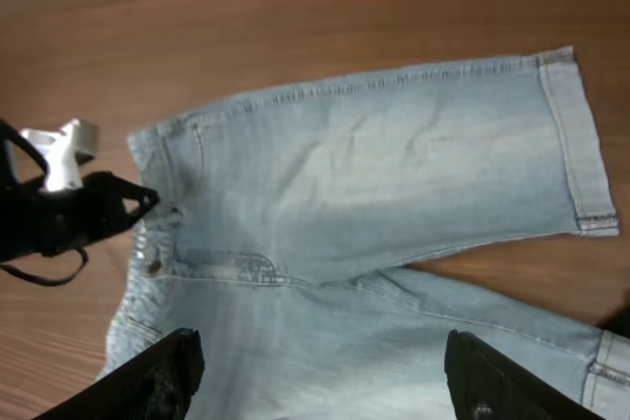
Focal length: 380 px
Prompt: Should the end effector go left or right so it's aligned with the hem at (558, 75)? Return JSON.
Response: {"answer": "right"}

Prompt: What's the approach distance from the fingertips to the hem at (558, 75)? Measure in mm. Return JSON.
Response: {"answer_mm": 353}

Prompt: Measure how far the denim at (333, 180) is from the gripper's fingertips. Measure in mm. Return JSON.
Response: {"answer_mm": 350}

